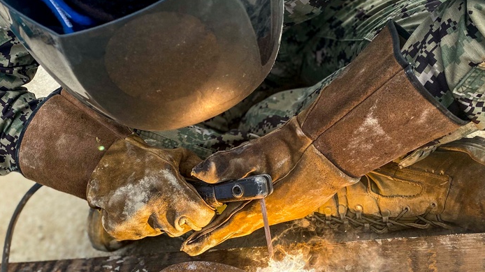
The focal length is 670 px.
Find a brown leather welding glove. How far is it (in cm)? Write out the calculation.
Pixel: (328, 141)
Opposite edges: (182, 248), (418, 83)
Span in the image = √((418 − 182)² + (248 − 83)²) = 288 px
Physical span ≈ 31.8 cm
Depth = focal length × physical span ÷ span in the image = 670 × 31.8 ÷ 288 = 74.0 cm
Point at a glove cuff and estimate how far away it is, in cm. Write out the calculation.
Pixel: (374, 111)
Opposite edges: (314, 143), (422, 86)
Span in the image = √((422 − 314)² + (143 − 86)²) = 122 px
Physical span ≈ 13.1 cm
Depth = focal length × physical span ÷ span in the image = 670 × 13.1 ÷ 122 = 71.9 cm
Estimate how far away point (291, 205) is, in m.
0.778
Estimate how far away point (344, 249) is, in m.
0.798
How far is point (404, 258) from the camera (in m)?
0.763
